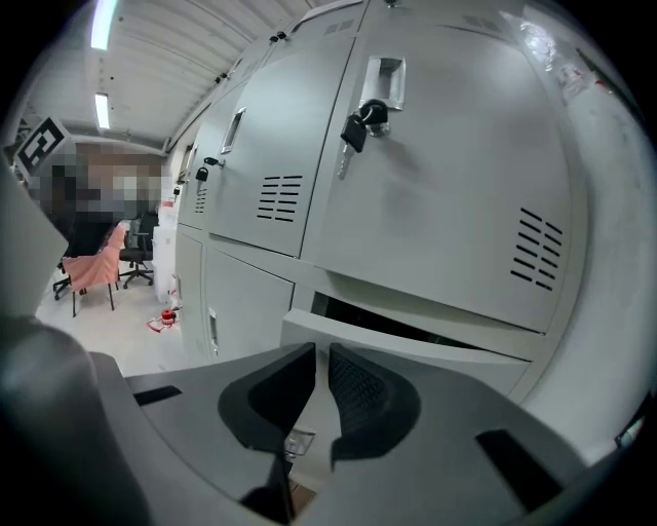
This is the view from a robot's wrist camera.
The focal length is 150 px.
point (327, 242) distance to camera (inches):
6
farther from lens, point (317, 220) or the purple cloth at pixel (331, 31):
not in this picture
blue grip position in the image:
no blue grip in view
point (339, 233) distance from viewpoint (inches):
5
